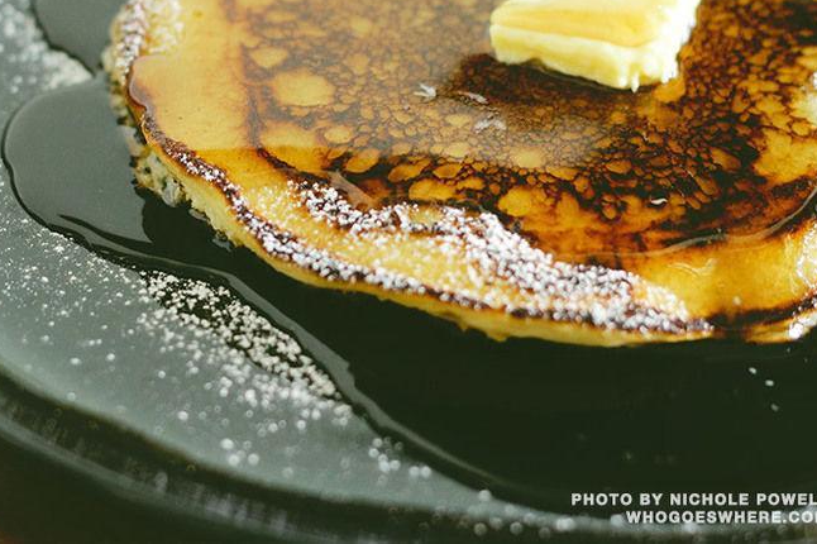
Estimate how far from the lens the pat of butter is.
Looks like 28.5 centimetres.

